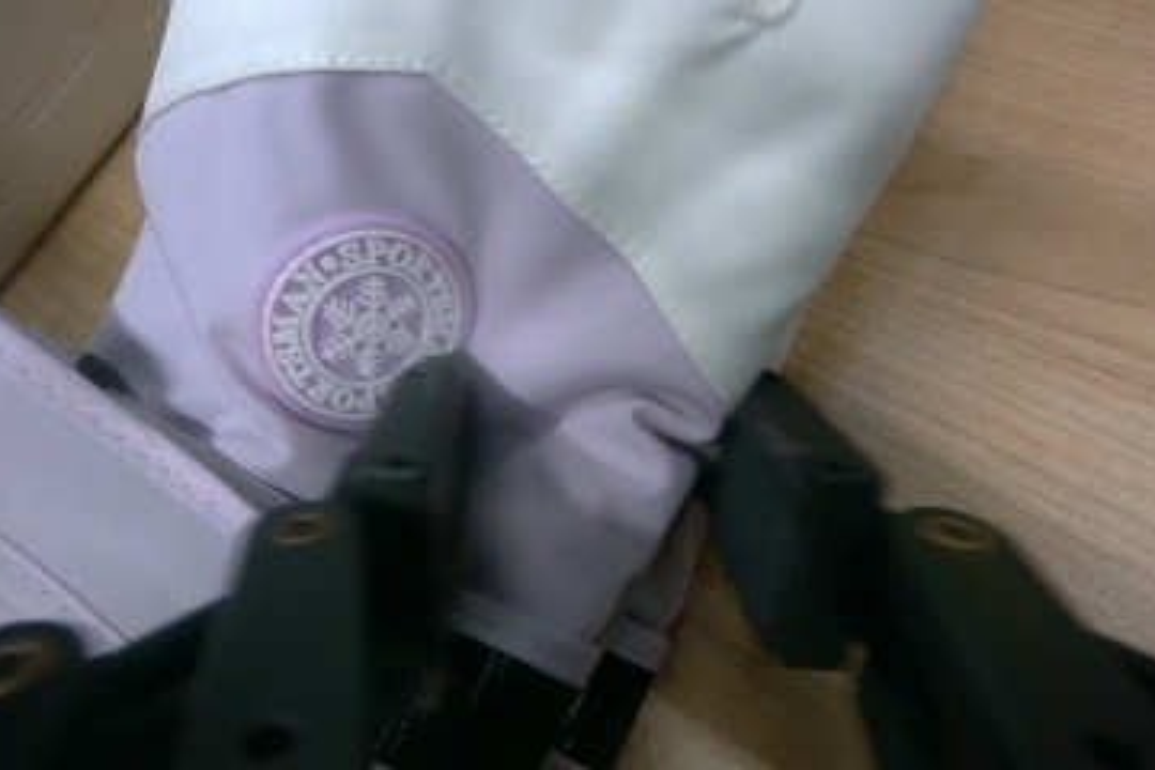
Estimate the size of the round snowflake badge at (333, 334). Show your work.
Real span ≈ 2.8 cm
Edge pixels: (276, 381), (438, 250)
Apparent span = √((438 - 276)² + (381 - 250)²) = 208 px
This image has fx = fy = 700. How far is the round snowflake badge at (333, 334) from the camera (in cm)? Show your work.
Depth = focal length × real span / apparent span = 700 × 2.8 / 208 = 9.4 cm
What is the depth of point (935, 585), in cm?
6.1
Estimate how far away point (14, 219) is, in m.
0.18
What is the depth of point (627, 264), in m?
0.09
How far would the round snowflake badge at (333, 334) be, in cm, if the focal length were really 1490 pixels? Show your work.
Depth = focal length × real span / apparent span = 1490 × 2.8 / 208 = 20.1 cm
